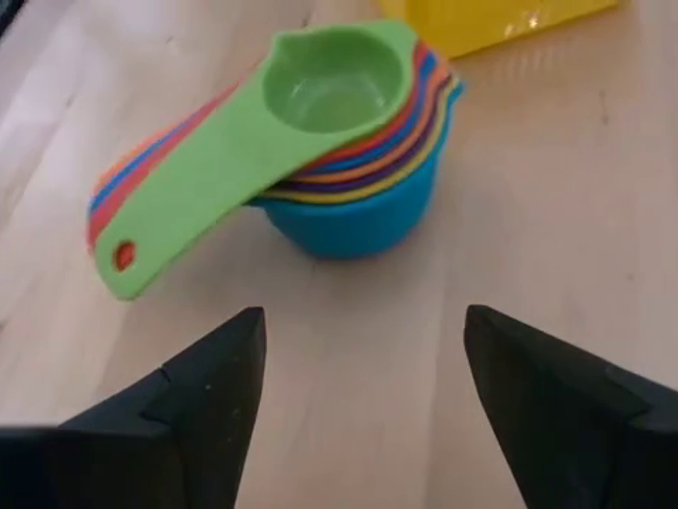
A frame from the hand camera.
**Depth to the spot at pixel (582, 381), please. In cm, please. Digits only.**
6.9

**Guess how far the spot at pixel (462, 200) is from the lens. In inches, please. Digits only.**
8.4

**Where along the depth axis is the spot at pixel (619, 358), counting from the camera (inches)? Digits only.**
6.9

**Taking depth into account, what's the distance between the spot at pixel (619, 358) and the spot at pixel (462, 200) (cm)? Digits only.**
9.0

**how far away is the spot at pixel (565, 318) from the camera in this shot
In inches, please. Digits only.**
7.2

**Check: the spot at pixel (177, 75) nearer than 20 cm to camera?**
no

